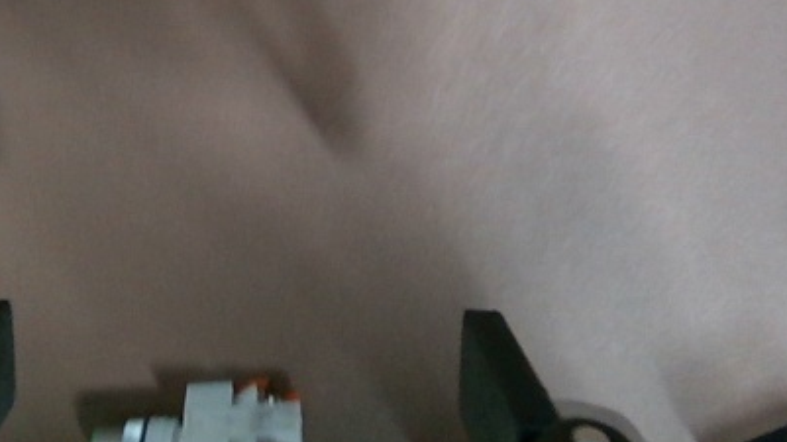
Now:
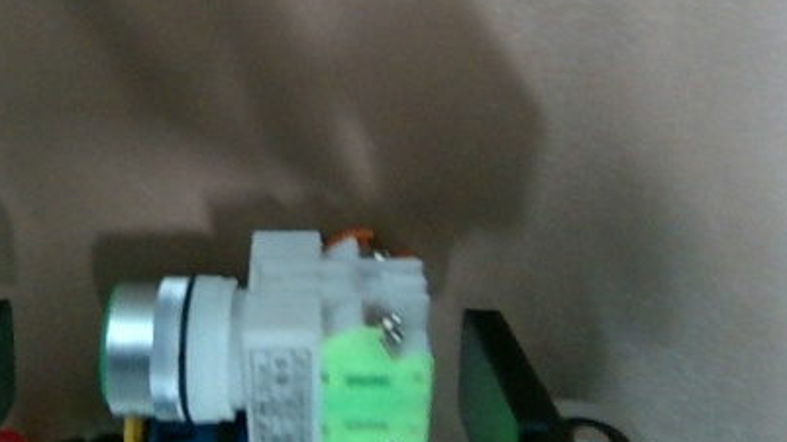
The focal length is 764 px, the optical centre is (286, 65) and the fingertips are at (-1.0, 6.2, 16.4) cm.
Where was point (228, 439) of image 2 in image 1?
out of view
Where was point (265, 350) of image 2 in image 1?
out of view
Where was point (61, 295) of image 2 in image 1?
[57, 435]
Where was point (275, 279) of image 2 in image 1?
[199, 424]
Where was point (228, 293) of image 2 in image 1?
[170, 433]
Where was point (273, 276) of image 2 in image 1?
[198, 421]
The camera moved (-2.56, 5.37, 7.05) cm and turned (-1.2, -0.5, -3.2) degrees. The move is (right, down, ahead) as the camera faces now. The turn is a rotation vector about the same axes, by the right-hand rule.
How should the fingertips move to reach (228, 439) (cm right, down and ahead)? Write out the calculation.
Same point in image 1: out of view, so can't triangulate
Depth by eye ≈ 15.3 cm
Right of the camera = (x − centre x) × depth / focal length = (228 − 286) × 15.3 / 764 = -1.2 cm
Down from the camera = (y − centre y) × depth / focal length = (439 − 65) × 15.3 / 764 = 7.5 cm
Offset = (right, down, depth) − fingertips = (-1.2, 7.5, 15.3) − (-1.0, 6.2, 16.4) = (-0.2, 1.3, -1.1) cm
Between the fingers? maybe
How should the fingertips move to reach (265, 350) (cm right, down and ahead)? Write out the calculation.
Same point in image 1: out of view, so can't triangulate
Depth by eye ≈ 13.5 cm
Right of the camera = (x − centre x) × depth / focal length = (265 − 286) × 13.5 / 764 = -0.4 cm
Down from the camera = (y − centre y) × depth / focal length = (350 − 65) × 13.5 / 764 = 5.0 cm
Offset = (right, down, depth) − fingertips = (-0.4, 5.0, 13.5) − (-1.0, 6.2, 16.4) = (0.6, -1.2, -2.9) cm
Between the fingers? maybe
